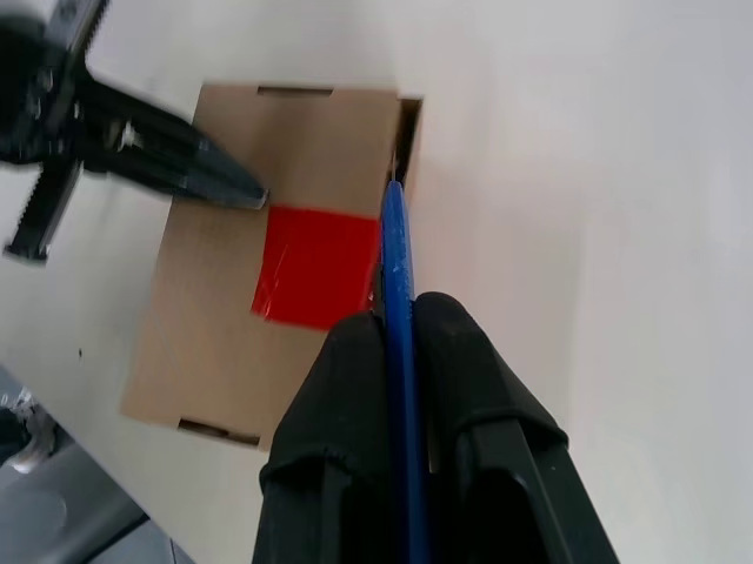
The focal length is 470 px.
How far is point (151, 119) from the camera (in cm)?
16.4
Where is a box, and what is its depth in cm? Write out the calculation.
Pixel: (226, 355)
Opposite edges: (231, 439), (319, 88)
Apparent size = sqrt((319 - 231)^2 + (439 - 88)^2) = 362 px
Real size ≈ 13.9 cm
Distance = focal length * real size / apparent size = 470 * 13.9 / 362 = 18.0 cm
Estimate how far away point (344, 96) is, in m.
0.186
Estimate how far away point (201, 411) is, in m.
0.172
